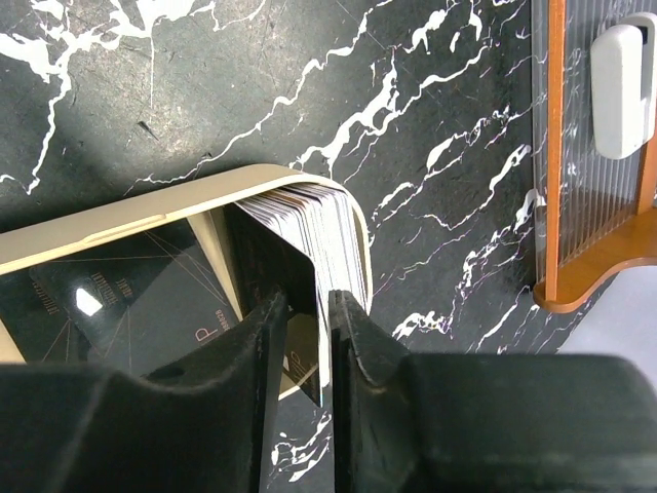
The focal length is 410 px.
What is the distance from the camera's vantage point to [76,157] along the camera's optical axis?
5.92 inches

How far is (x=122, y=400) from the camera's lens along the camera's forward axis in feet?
0.102

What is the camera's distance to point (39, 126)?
141mm

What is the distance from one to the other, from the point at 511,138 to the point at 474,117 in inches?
1.91

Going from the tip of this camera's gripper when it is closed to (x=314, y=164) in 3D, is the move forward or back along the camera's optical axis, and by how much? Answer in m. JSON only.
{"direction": "forward", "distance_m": 0.060}

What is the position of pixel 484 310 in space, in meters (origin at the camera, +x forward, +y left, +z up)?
(0.353, -0.136, -0.053)

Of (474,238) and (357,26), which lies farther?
(474,238)

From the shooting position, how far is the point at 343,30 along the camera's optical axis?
7.64 inches

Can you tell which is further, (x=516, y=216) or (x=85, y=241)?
(x=516, y=216)

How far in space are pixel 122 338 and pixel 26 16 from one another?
0.412ft

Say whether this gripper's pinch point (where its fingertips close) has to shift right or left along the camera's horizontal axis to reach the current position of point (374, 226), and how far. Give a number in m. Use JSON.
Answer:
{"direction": "right", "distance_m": 0.035}

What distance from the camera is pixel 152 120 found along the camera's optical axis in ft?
0.527

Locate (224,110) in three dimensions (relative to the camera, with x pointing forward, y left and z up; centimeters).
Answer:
(17.5, 4.6, 6.1)

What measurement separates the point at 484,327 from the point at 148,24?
0.334 meters

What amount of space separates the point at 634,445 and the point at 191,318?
0.189m

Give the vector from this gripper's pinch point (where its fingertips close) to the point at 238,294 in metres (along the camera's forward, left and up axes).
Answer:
(0.053, 0.037, -0.005)

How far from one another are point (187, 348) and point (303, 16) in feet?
0.545

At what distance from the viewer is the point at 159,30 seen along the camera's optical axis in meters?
0.152

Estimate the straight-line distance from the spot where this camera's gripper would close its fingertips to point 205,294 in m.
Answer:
0.069

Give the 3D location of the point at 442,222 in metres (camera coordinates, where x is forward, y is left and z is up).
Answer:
(0.282, -0.080, 0.020)

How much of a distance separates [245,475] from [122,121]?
13.9cm

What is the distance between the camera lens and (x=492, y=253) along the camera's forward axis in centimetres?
33.1

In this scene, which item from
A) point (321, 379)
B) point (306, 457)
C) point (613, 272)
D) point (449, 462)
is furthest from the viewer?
point (613, 272)

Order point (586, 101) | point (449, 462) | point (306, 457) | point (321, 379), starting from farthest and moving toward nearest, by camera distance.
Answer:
point (586, 101) → point (306, 457) → point (321, 379) → point (449, 462)

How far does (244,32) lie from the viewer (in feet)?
0.555

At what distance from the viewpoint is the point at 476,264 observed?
0.323 m

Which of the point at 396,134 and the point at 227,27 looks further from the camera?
the point at 396,134
